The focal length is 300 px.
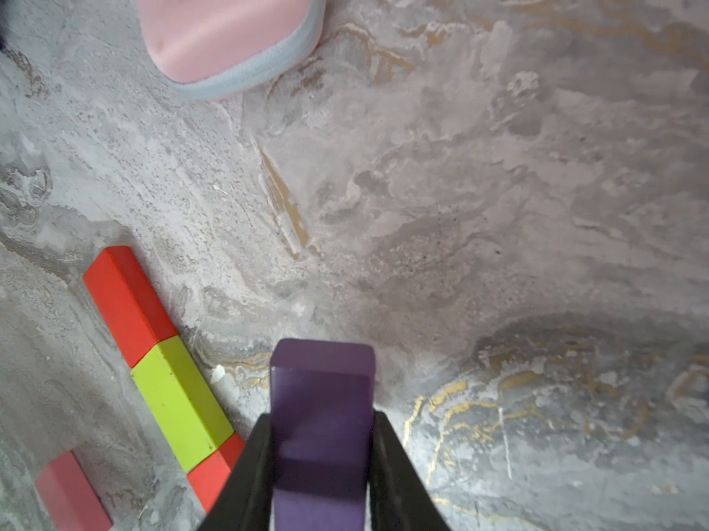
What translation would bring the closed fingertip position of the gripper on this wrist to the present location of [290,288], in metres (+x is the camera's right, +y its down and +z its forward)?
(-0.022, -0.039, 0.047)

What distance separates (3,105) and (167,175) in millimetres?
172

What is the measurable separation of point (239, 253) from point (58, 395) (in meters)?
0.196

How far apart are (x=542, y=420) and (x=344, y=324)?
8.1 cm

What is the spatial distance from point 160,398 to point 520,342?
0.573ft

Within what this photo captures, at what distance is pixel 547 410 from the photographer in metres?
0.118

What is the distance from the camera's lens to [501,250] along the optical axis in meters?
0.117

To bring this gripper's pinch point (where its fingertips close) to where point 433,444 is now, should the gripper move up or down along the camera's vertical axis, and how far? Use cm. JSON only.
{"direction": "down", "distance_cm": 2.0}

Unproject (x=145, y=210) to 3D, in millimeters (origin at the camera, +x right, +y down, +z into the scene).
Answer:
(-123, -30, 163)

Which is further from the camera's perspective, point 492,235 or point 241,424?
point 241,424

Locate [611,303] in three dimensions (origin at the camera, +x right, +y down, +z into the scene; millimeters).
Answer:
(86, 12, 110)

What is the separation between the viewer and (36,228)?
193 millimetres

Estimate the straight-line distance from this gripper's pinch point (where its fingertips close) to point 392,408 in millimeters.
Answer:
47

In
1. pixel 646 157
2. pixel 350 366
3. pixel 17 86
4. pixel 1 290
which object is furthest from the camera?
pixel 1 290

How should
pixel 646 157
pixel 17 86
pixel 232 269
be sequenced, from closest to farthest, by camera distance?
pixel 646 157, pixel 232 269, pixel 17 86

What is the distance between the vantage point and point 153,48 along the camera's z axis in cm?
10.7

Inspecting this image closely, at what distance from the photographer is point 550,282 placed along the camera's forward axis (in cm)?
11.4

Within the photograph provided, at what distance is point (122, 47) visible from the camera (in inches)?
6.20

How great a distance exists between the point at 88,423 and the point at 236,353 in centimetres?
14.5

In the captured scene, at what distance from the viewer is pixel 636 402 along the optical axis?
0.111 metres

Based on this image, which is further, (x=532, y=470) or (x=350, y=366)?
(x=532, y=470)

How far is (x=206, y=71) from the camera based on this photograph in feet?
0.363

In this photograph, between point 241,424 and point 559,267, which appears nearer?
point 559,267

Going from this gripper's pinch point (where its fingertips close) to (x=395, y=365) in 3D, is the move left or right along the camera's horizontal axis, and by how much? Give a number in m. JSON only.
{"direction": "right", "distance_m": 0.027}

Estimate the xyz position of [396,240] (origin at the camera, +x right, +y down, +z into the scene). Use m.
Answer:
(0.017, -0.010, 0.127)

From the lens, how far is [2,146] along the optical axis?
0.645 ft

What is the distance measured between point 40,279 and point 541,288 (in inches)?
12.21
